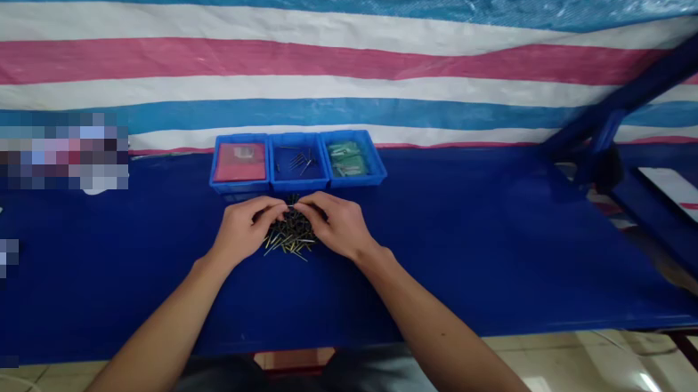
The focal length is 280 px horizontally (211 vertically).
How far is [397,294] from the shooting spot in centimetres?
38.2

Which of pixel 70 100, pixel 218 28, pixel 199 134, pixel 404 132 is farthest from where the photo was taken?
pixel 404 132

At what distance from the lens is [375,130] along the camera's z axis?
540mm

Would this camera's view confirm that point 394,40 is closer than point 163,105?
Yes

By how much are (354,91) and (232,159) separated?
0.865 ft

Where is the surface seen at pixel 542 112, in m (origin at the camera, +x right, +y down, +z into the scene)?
(0.340, -0.199, 0.525)

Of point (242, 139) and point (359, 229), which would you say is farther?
point (242, 139)

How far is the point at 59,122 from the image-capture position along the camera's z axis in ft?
1.09

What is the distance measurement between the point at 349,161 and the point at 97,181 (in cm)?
42.5

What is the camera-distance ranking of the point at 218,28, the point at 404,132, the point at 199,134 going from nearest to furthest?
the point at 218,28 → the point at 199,134 → the point at 404,132

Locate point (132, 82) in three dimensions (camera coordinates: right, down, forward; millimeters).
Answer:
(-331, -226, 350)

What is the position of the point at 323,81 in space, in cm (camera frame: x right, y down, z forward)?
(-4.1, -25.3, 42.9)

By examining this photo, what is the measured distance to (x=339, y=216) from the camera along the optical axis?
37.4cm

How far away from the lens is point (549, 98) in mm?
497

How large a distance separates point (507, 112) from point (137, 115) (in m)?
0.65

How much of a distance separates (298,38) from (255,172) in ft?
0.89

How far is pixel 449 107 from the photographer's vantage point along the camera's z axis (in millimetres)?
506

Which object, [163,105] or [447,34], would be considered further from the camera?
[163,105]

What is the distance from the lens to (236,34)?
31.7cm

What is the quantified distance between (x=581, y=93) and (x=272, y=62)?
50.4cm

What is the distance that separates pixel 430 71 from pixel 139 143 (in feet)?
1.78

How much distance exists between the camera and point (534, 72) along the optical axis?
0.45m

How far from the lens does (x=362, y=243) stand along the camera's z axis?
39.6 cm
